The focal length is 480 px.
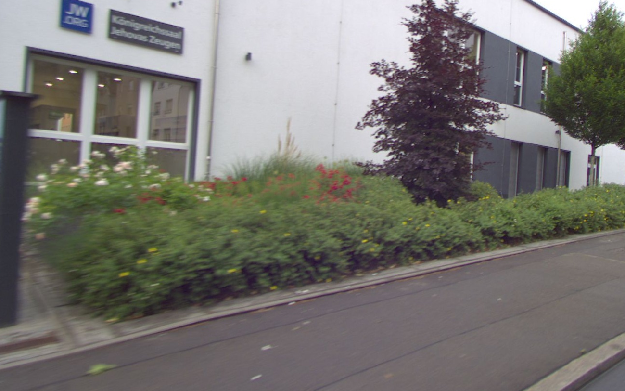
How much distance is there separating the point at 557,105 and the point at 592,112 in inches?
50.4

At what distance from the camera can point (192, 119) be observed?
38.8 ft

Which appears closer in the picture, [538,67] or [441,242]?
[441,242]

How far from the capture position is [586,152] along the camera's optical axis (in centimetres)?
2534

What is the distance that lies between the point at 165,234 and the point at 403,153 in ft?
24.8

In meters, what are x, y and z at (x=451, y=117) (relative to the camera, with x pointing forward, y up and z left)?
(11.37, 1.82, -3.40)

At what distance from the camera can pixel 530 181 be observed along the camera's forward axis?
71.2 feet

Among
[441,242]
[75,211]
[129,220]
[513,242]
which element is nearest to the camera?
[129,220]

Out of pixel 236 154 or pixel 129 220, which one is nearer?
pixel 129 220

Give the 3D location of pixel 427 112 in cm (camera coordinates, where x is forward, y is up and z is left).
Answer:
(1099, 186, -271)

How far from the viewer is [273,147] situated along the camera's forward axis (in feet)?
42.8

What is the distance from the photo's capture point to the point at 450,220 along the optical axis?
729cm

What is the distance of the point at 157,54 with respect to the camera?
11007 millimetres

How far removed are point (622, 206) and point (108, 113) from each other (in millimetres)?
18097

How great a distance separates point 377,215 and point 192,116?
6.57 m

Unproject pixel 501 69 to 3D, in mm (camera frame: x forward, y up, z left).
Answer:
(19652, 5171, -8060)

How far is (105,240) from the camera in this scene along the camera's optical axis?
188 inches

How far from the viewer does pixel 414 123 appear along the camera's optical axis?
1152cm

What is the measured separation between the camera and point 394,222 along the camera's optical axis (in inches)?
270

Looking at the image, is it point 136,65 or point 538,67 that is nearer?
point 136,65

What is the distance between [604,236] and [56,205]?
9.73m

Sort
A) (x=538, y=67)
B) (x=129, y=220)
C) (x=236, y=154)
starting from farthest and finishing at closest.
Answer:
(x=538, y=67), (x=236, y=154), (x=129, y=220)

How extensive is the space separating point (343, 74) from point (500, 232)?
7898mm
